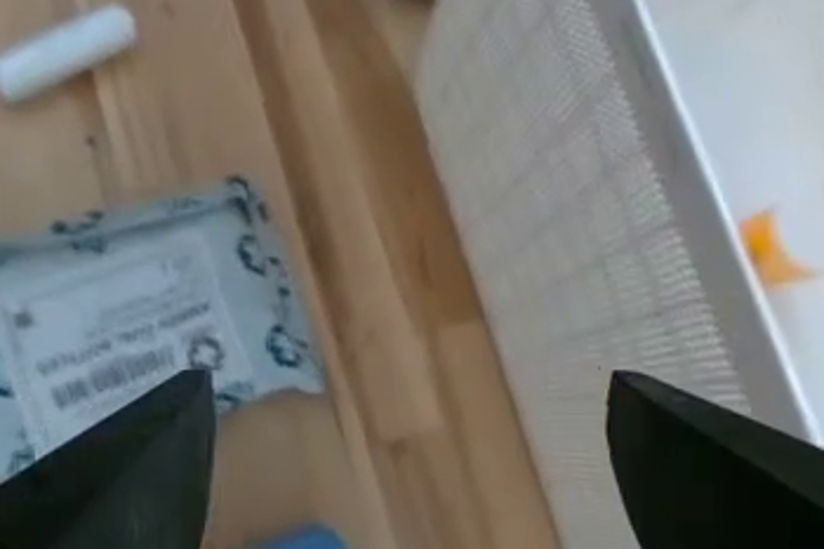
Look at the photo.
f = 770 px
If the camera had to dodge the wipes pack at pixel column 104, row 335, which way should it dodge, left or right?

right

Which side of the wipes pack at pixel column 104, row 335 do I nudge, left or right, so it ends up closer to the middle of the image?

left

